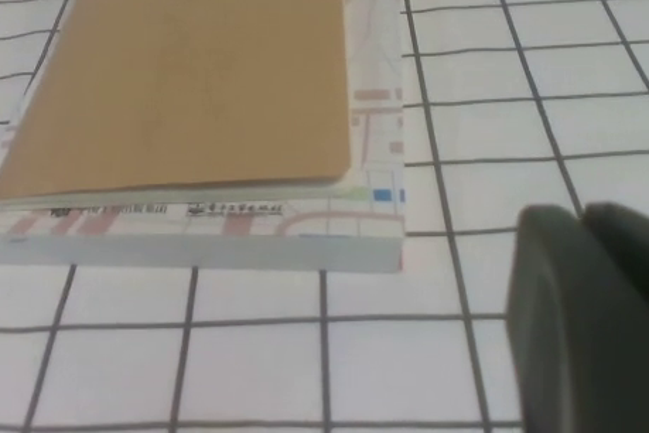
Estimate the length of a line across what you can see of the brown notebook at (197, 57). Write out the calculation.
Physical size ≈ 13.9 cm
Edge pixels: (46, 69), (344, 47)
Size in the image = √((344 − 46)² + (69 − 47)²) = 299 px
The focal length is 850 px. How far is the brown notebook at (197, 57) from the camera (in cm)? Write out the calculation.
Depth = focal length × physical size ÷ size in the image = 850 × 13.9 ÷ 299 = 39.5 cm
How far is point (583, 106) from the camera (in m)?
0.370
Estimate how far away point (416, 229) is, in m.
0.326
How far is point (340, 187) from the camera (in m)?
0.319
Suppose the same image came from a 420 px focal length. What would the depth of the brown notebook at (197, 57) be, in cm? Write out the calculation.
Depth = focal length × physical size ÷ size in the image = 420 × 13.9 ÷ 299 = 19.5 cm
